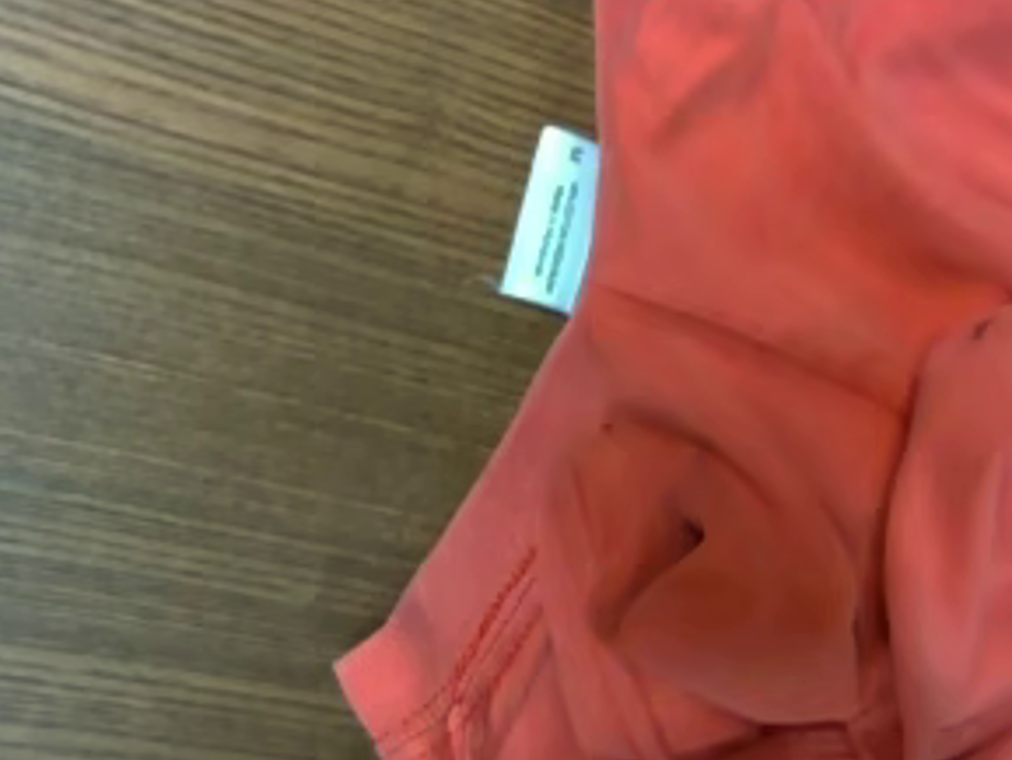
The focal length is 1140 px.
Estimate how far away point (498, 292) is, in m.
0.211
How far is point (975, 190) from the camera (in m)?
0.234
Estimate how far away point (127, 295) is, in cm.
19.0
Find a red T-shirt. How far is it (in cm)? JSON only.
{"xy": [1003, 485], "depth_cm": 22.1}
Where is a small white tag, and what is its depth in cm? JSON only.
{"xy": [551, 246], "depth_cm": 21.4}
